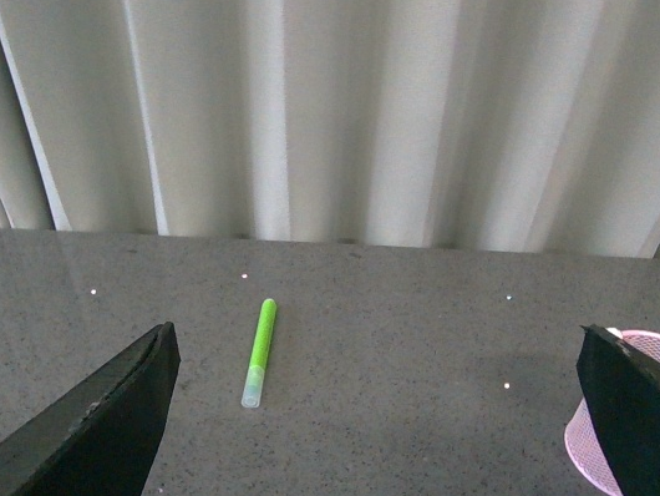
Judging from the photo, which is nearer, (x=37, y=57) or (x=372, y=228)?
(x=37, y=57)

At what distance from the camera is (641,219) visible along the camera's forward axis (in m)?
0.64

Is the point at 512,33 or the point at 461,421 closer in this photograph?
the point at 461,421

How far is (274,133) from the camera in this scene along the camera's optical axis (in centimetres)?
57.7

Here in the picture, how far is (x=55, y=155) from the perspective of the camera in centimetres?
59.2

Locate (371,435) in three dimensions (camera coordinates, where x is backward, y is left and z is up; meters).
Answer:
(-0.412, -0.034, -0.155)

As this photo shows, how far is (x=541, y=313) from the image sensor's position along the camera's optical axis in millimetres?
556

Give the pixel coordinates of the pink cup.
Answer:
[593, 439]

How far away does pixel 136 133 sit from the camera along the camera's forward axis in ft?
2.02

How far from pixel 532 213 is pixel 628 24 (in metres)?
0.23

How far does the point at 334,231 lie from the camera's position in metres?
0.67

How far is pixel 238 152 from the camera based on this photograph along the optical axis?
0.63 metres

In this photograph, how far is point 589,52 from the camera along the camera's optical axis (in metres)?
0.51

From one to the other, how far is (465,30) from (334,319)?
33.2 centimetres

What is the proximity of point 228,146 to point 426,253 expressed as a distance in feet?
0.95

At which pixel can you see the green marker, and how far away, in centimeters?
[257,354], 46.8 centimeters

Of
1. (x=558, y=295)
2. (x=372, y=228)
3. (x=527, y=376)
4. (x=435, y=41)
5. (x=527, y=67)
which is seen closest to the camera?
(x=527, y=376)

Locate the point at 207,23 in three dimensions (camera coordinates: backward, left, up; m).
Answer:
(-0.535, 0.134, 0.245)

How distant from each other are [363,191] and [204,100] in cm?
22.3
